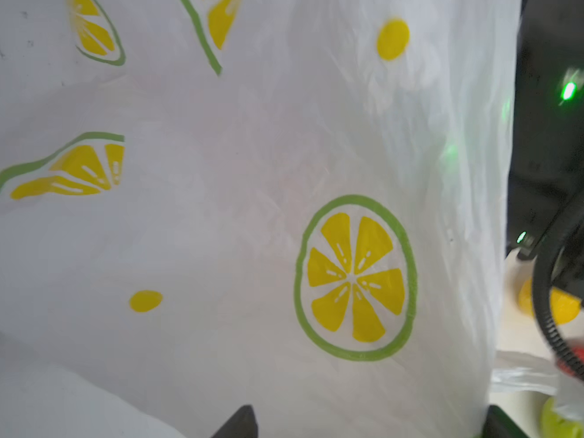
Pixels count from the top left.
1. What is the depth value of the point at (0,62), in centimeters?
32.9
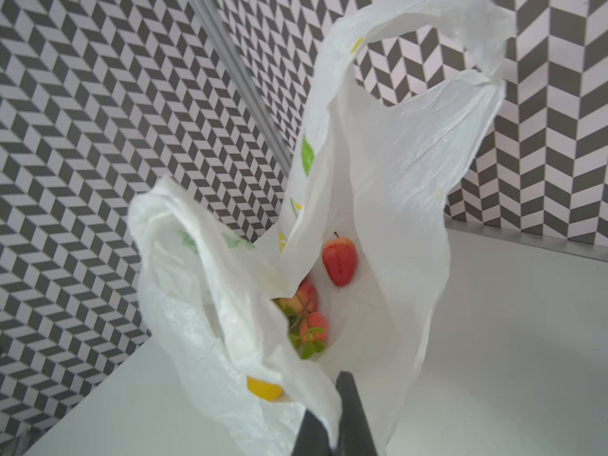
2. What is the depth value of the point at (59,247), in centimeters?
51.8
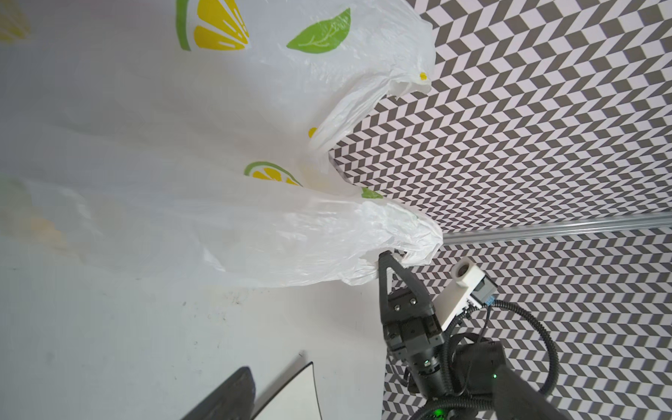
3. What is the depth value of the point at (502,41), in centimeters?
37.0
